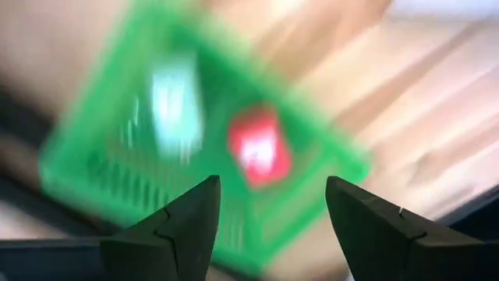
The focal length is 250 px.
Along the direction of approach, how far does the red block at (259, 148) lie ahead of the tips?

9.2 cm

